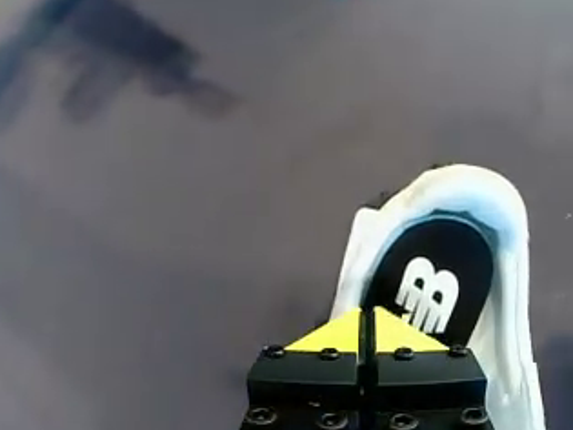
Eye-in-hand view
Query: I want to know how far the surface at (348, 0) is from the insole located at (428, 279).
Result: It comes to 26.6 cm.
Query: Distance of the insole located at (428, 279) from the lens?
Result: Somewhere near 15.1 cm.
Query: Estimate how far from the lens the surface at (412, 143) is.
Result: It's 25.9 cm away.
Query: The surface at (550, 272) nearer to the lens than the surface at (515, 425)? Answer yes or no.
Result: No
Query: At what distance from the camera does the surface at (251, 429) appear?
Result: It's roughly 7.0 cm from the lens.
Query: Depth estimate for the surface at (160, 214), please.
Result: Somewhere near 26.7 cm.
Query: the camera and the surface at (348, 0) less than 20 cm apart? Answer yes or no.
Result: No
